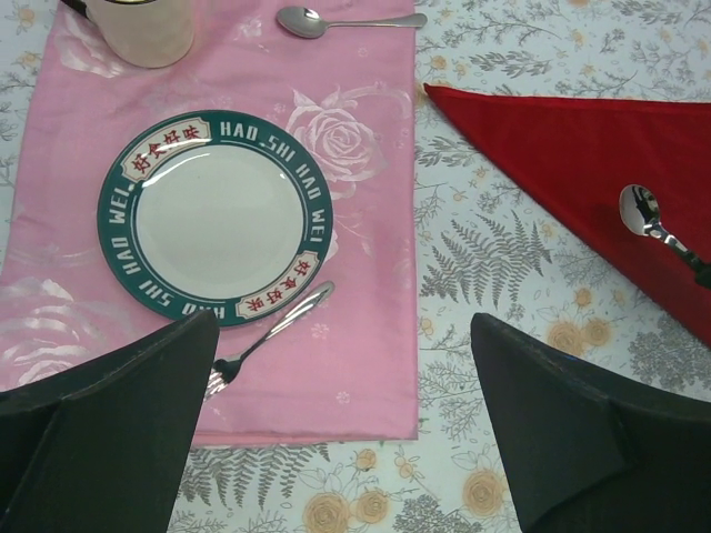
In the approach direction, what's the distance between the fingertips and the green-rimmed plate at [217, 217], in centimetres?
Depth-wise, along the approach, the green-rimmed plate at [217, 217] lies in front of the fingers by 20.8 centimetres.
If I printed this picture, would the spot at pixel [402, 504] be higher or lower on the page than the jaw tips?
The spot at pixel [402, 504] is lower in the picture.
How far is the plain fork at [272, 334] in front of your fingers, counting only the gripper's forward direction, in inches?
Projected onto the approach axis, the distance from the fingertips to the plain fork at [272, 334] comes to 4.7 inches.
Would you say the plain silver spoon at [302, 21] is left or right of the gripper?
From the hand's current position, the plain silver spoon at [302, 21] is to the left.
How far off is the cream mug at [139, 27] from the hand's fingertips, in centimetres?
The distance from the fingertips to the cream mug at [139, 27] is 35.8 centimetres.
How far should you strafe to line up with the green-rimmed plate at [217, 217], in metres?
The horizontal offset in the image from the tool tip to the green-rimmed plate at [217, 217] is 0.118 metres left.
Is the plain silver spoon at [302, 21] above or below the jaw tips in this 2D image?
In the 2D image, the plain silver spoon at [302, 21] is above the jaw tips.
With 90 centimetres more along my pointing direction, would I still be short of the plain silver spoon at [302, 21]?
no
